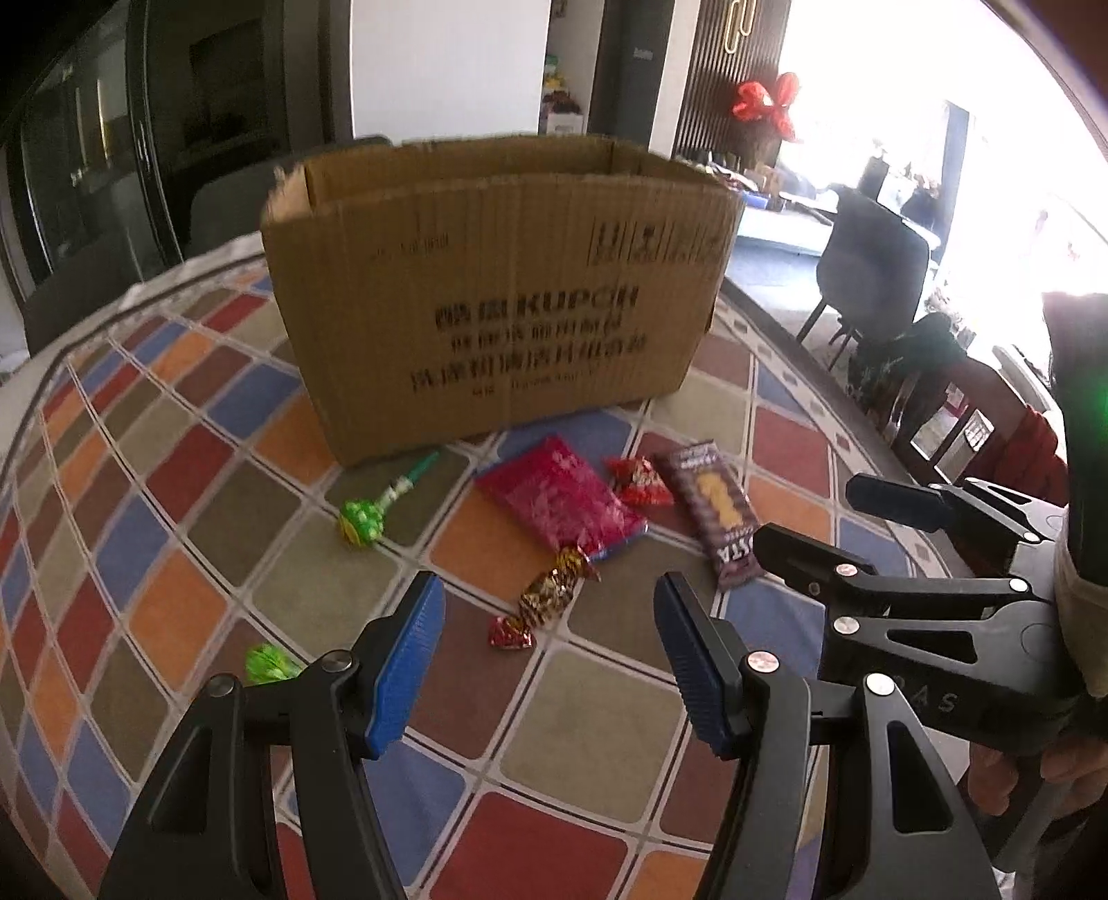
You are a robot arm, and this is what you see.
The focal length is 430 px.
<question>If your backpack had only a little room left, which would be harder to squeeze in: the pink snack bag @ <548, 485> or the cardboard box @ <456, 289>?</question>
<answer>The cardboard box.</answer>
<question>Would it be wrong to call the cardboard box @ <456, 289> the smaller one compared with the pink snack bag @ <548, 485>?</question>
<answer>Yes.</answer>
